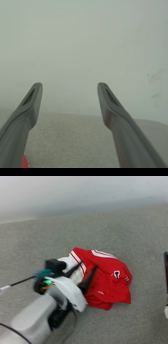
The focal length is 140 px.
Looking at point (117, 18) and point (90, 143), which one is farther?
point (117, 18)

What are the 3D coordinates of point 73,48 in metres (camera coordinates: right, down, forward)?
(-0.047, -0.151, 0.586)

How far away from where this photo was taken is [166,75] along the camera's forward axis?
2.111 feet

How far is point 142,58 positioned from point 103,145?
0.42 m

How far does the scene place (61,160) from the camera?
29.1 cm

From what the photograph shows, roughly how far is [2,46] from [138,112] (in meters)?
0.69

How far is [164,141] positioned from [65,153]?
27.5cm

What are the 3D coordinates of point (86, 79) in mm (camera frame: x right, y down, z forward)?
(10, -19, 631)

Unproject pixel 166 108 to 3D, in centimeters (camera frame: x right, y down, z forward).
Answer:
(38.7, 11.6, 69.3)

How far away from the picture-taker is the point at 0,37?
0.56m

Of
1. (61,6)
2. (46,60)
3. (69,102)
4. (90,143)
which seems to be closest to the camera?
(90,143)

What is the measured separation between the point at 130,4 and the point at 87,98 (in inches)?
16.86

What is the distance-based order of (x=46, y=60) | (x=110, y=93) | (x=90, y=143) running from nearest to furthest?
(x=110, y=93) < (x=90, y=143) < (x=46, y=60)

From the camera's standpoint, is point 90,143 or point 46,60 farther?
point 46,60

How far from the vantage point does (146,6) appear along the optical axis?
552mm

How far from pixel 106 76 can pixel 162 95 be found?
27.3 centimetres

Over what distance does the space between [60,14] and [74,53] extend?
0.17m

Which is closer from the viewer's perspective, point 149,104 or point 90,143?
point 90,143

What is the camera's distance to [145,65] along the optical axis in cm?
62.5

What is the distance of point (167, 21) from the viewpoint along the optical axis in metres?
0.57

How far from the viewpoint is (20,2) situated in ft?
1.71

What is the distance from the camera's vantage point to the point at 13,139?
0.214 feet

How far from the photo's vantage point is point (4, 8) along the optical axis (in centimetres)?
52.3
